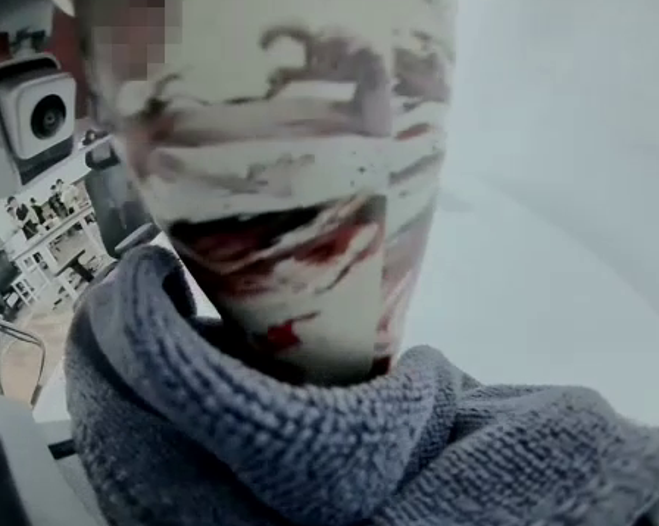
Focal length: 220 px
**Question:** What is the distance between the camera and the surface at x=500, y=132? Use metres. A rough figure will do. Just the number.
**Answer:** 0.32

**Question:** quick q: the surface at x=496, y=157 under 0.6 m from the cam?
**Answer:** Yes.

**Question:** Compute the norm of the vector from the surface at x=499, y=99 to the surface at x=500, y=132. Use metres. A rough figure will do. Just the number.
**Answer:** 0.06

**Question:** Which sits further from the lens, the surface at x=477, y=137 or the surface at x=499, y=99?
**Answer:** surface at x=477, y=137

